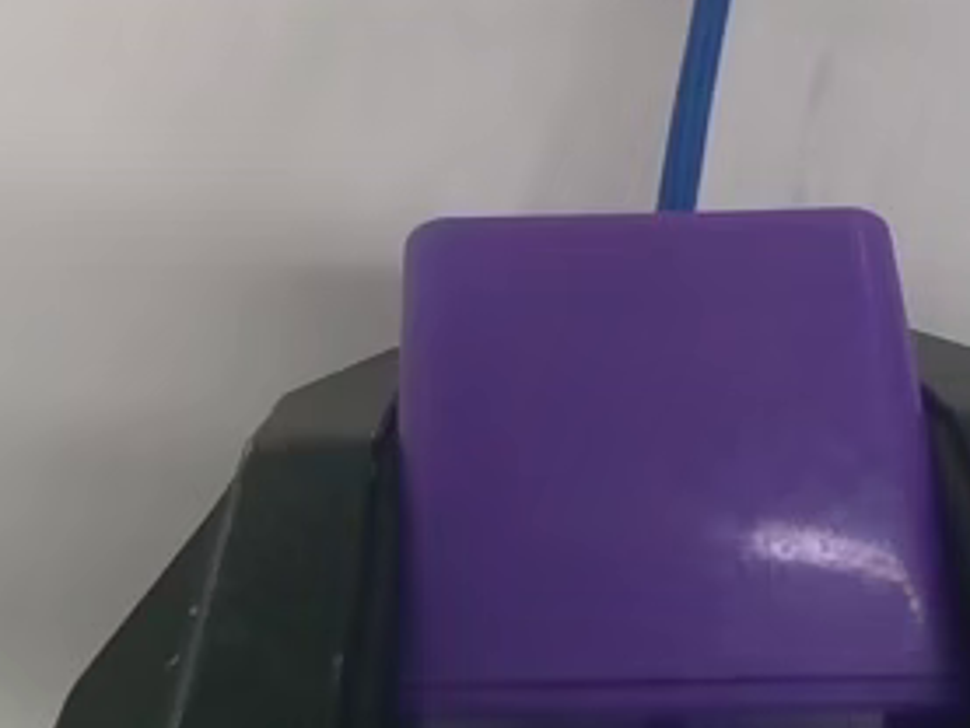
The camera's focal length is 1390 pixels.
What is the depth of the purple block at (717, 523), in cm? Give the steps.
Real size ~ 2.8 cm
Endpoints: (403, 532), (932, 517)
Size in pixels = sqrt((932 - 403)**2 + (532 - 517)**2) = 529 px
Depth = focal length * real size / size in pixels = 1390 * 2.8 / 529 = 7.4 cm
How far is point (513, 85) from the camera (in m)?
0.116
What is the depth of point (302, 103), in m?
0.117
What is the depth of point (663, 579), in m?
0.074
